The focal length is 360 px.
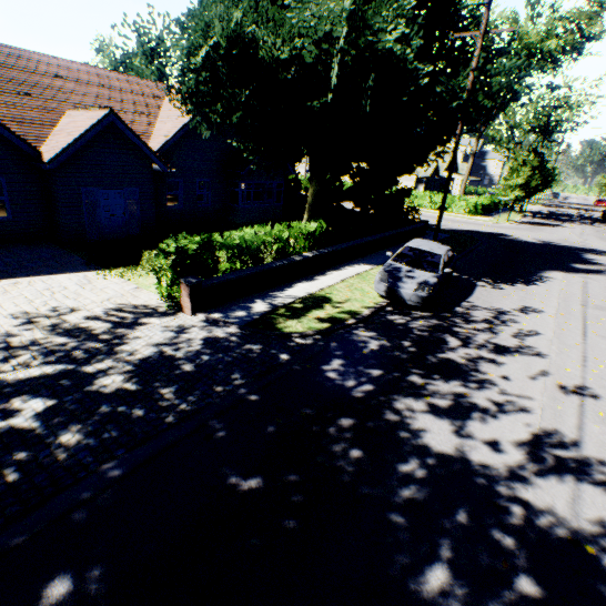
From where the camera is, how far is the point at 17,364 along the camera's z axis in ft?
22.2

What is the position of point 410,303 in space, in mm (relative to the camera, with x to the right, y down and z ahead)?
(3308, 10, 11108)

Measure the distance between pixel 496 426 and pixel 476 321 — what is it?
512 cm

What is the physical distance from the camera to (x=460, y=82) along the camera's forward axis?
47.9ft

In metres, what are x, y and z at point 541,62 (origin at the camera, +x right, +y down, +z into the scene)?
(22.67, -22.91, 33.66)

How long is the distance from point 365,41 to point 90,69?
1576 centimetres

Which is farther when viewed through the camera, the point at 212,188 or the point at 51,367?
the point at 212,188

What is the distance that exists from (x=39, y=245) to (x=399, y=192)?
20231 mm

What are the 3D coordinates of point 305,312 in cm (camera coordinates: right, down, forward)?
(7, 26, 1013)

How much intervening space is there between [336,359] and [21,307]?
26.5 feet

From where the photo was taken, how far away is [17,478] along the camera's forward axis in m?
4.52

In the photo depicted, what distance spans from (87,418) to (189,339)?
2914 millimetres

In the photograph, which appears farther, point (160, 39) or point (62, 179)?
point (62, 179)

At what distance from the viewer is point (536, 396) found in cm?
755

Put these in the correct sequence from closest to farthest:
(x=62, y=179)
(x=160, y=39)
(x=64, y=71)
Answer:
(x=160, y=39) < (x=62, y=179) < (x=64, y=71)

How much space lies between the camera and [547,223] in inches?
1464

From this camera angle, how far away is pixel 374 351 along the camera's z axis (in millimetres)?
8618

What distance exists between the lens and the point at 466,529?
4.63 meters

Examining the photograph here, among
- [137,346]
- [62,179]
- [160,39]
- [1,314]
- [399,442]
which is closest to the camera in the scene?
[399,442]

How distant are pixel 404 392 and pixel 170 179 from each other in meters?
16.8

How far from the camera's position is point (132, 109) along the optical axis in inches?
725

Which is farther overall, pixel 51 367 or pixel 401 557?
pixel 51 367

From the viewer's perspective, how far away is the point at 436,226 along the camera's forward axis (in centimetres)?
1565
